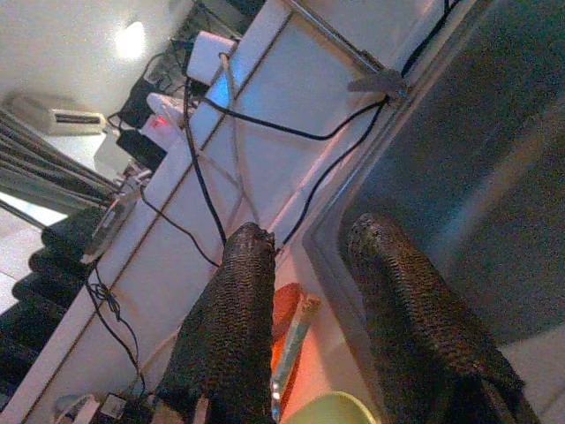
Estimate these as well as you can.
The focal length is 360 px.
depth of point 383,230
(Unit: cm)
9.1
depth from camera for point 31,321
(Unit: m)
0.642
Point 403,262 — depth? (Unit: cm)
7.6
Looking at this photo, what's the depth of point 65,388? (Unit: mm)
637
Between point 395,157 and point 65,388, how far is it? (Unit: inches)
27.1
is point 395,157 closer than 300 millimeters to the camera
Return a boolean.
false
